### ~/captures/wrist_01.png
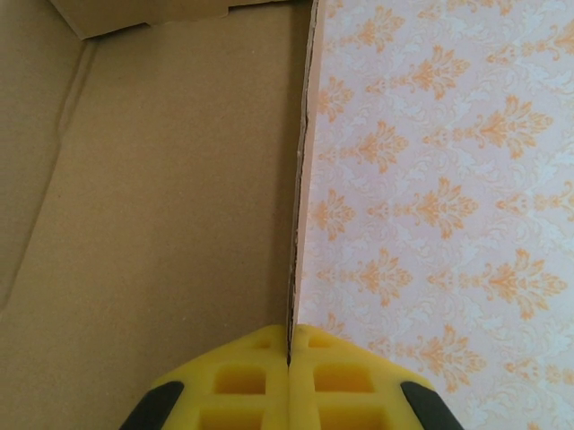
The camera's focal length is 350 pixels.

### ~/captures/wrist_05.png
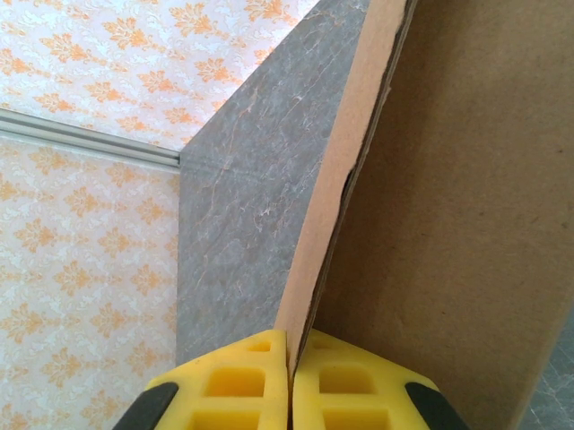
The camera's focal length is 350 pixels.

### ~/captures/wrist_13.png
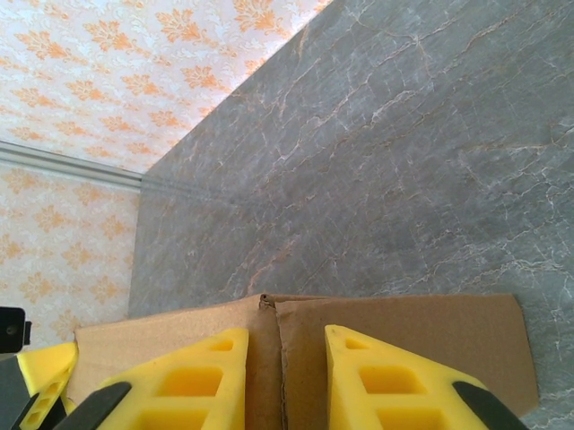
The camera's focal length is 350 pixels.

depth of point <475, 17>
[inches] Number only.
9
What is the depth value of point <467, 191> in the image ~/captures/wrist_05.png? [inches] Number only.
4
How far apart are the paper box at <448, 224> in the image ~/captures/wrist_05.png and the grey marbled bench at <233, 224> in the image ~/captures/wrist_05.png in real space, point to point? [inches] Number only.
16
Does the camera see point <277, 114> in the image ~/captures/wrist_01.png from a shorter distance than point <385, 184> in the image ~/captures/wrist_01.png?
yes
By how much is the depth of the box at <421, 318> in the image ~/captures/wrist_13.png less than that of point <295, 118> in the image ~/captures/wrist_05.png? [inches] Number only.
11
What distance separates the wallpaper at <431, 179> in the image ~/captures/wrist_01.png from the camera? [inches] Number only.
14
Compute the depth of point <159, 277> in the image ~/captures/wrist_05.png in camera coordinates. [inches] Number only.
27
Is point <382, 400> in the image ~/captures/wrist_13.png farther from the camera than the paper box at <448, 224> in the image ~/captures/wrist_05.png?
no
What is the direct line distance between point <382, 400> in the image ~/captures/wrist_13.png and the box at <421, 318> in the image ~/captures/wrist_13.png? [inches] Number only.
3
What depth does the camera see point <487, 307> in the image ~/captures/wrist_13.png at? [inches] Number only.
6
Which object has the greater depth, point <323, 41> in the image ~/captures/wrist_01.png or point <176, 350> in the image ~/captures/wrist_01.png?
point <323, 41> in the image ~/captures/wrist_01.png
